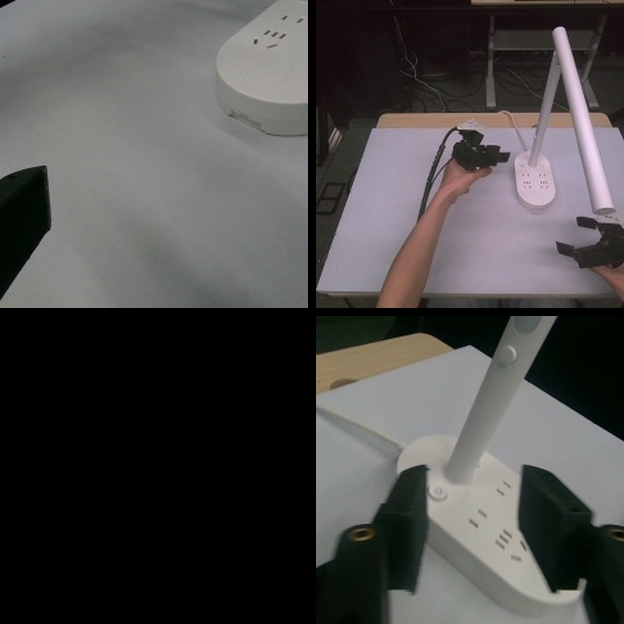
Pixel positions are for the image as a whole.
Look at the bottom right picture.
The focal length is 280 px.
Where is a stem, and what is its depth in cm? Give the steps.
Position in the image: (486, 412)
Endpoints: (481, 386), (510, 402)
Size in the image = sqrt((510 - 481)**2 + (402 - 386)**2) = 33 px
Real size ~ 2.1 cm
Depth = focal length * real size / size in the image = 280 * 2.1 / 33 = 17.8 cm
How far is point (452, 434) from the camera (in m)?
0.32
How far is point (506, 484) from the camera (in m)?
0.25
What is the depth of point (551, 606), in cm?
18.8
